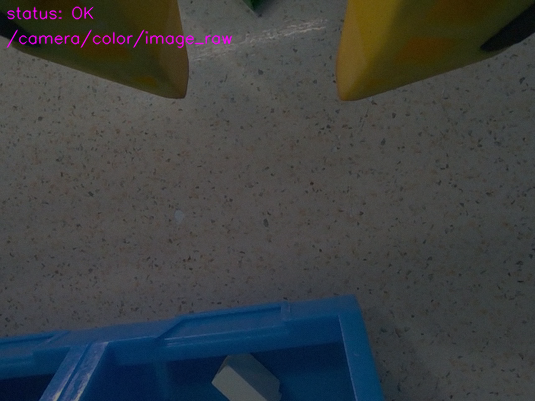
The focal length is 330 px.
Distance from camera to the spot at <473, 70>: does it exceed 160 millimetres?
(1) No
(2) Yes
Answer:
2
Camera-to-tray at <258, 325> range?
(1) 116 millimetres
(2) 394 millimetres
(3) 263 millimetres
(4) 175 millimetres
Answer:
4
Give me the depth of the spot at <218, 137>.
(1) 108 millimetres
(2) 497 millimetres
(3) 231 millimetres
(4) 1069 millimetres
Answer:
3
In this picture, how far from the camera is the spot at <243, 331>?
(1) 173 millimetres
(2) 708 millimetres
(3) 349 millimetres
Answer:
1
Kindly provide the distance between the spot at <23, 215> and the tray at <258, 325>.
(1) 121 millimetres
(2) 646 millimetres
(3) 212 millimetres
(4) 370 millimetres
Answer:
3
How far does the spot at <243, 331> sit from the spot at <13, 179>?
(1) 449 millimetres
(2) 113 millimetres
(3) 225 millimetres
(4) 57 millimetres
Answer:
3
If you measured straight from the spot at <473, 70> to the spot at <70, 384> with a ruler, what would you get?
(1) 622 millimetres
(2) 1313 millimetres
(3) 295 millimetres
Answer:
3
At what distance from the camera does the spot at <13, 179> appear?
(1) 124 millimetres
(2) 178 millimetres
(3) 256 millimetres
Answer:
3
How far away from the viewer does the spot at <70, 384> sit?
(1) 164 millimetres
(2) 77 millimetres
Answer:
1
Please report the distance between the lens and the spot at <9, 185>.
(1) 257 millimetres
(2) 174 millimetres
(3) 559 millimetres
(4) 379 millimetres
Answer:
1
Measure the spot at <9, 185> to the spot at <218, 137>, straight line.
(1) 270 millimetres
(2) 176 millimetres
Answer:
2
